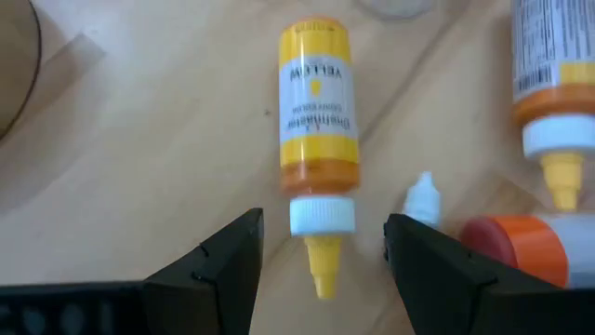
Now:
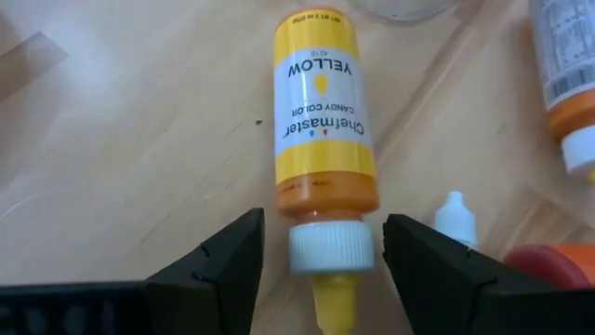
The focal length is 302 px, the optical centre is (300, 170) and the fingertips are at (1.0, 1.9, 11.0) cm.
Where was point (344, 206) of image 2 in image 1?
[332, 185]
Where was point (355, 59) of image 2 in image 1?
[347, 62]
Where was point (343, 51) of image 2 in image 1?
[336, 57]
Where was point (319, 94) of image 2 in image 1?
[314, 96]
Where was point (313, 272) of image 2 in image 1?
[308, 234]
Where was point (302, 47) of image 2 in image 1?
[302, 55]
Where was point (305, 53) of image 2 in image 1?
[304, 60]
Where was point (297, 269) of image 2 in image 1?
[297, 232]
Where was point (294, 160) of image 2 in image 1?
[293, 149]
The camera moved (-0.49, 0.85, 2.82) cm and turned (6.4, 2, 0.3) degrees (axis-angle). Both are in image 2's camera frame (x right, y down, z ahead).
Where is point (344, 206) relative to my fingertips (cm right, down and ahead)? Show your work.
In image 1: (332, 185)
Lens distortion: small
Without the rotation = (332, 185) rotated by (-6.4, -2, -0.3) degrees = (322, 219)
Shift in x = 322 - 344 = -22 px
Pixels from centre = 322 - 300 = 22 px
Depth = (focal length * move right - pixels from centre * move ahead) / shift = (302 * (-0.49) - 22 * 2.82) / (-22) = (-147.98 - 62.04) / (-22) = -210.02 / (-22) = 9.5 cm
Right of the camera = (x - centre x) * depth / focal length = (344 - 300) * 9.5 / 302 = 1.4 cm
Down from the camera = (y - centre y) * depth / focal length = (206 - 170) * 9.5 / 302 = 1.1 cm
Offset = (right, down, depth) - fingertips = (1.4, 1.1, 9.5) - (1.0, 1.9, 11.0) = (0.4, -0.8, -1.5) cm
Is that point where the fingertips would close? maybe
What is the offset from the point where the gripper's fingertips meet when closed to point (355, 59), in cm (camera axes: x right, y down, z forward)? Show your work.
In image 1: (347, 62)
Lens distortion: small
Without the rotation = (347, 62) rotated by (-6.4, -2, -0.3) degrees = (334, 99)
Shift in y = 99 - 59 = 40 px
Pixels from centre = 99 - 170 = -71 px
Depth = (focal length * move down - pixels from centre * move ahead) / shift = (302 * 0.85 - (-71) * 2.82) / 40 = (256.7 - (-200.22)) / 40 = 456.92 / 40 = 11.4 cm
Right of the camera = (x - centre x) * depth / focal length = (355 - 300) * 11.4 / 302 = 2.1 cm
Down from the camera = (y - centre y) * depth / focal length = (59 - 170) * 11.4 / 302 = -4.2 cm
Offset = (right, down, depth) - fingertips = (2.1, -4.2, 11.4) - (1.0, 1.9, 11.0) = (1.1, -6.1, 0.4) cm
Is that point where the fingertips would close? no
